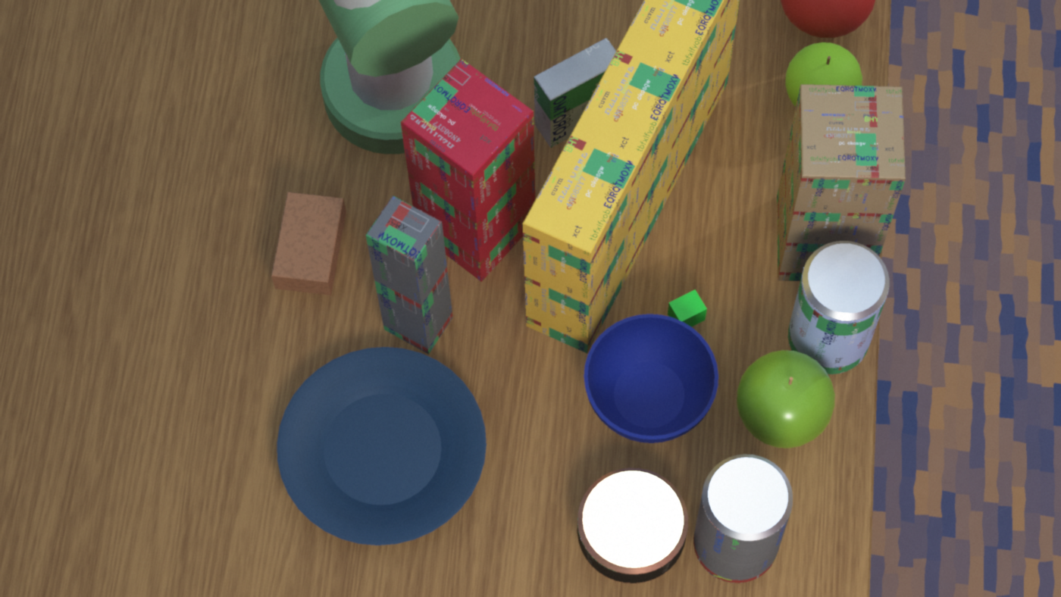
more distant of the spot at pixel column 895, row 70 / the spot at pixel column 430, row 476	the spot at pixel column 895, row 70
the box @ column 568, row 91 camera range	176 centimeters
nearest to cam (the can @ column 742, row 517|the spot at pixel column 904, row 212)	the can @ column 742, row 517
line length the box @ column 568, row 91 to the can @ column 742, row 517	39 centimeters
